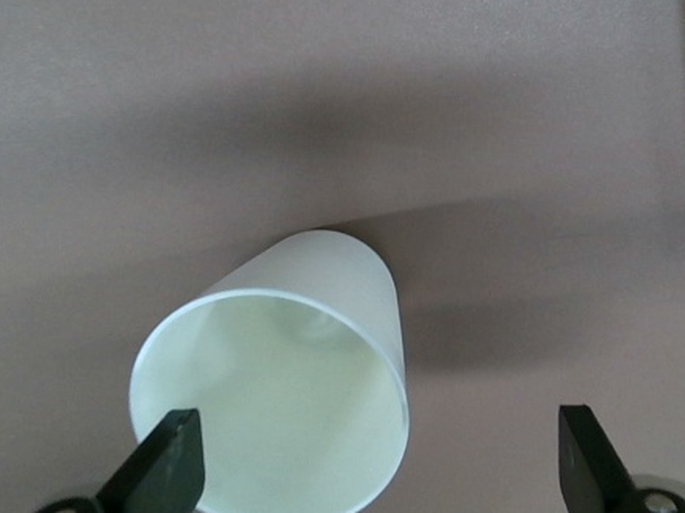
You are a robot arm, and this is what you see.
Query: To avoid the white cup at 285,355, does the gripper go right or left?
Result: Right.
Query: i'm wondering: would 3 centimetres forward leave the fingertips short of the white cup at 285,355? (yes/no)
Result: Yes.
